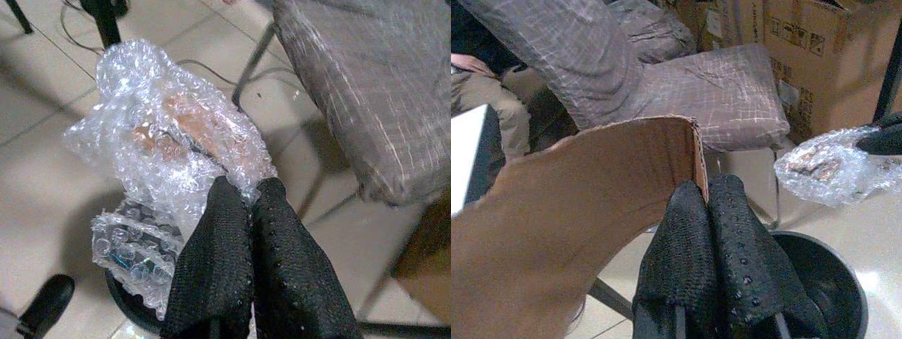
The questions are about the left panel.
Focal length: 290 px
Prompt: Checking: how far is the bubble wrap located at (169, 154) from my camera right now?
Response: 11.6 cm

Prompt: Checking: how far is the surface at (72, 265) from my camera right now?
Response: 65.6 cm

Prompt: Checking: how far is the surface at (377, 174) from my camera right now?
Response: 38.9 cm

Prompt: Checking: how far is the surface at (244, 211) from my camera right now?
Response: 7.3 cm

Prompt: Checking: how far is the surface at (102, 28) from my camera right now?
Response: 43.9 cm

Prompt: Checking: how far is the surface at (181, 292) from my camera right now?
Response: 5.8 cm

